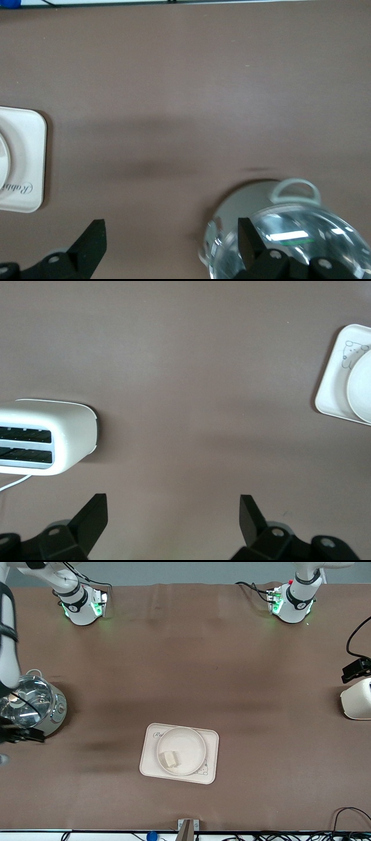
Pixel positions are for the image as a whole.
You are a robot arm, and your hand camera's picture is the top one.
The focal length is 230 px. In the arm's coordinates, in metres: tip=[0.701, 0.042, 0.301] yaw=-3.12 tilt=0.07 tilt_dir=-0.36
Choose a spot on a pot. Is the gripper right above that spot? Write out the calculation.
Pot: at (295, 238)
Spot straight below the gripper: (189, 156)
Gap right in the image ≈ 0.196 m
Gap up in the image ≈ -0.147 m
Image right, in the arm's axes = (cos(yaw), sin(yaw)) = (cos(-3.12), sin(-3.12)) = (-1.000, -0.022)
Image up, in the arm's axes = (-sin(yaw), cos(yaw)) = (0.022, -1.000)
Move = gap right × image right + gap up × image up = 0.196 × (-1.000, -0.022) + (-0.147) × (0.022, -1.000) = (-0.199, 0.143) m
Goal = tip + move = (0.701, 0.042) + (-0.199, 0.143) = (0.502, 0.185) m
Distance to move = √((-0.199)² + 0.143²) = 0.245 m
Lined up (within 0.02 m)? 0.245 ≥ 0.02, so no
